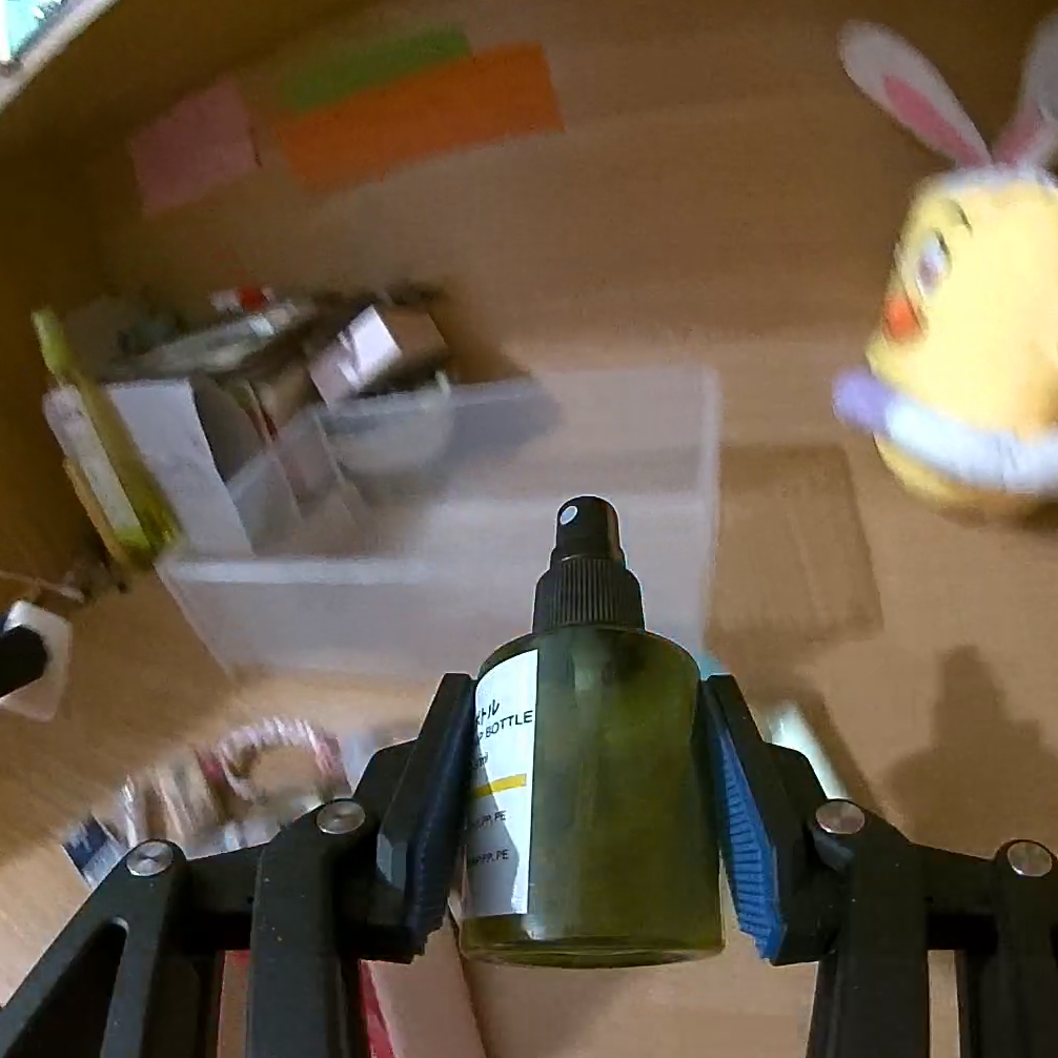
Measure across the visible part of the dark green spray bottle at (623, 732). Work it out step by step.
True size ≈ 3.6 cm
Opposite edges: (475, 732), (706, 732)
Size in pixels = 706 - 475 = 231 px
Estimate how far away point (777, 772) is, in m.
0.085
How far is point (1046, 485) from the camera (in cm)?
22.1
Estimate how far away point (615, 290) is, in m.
0.414
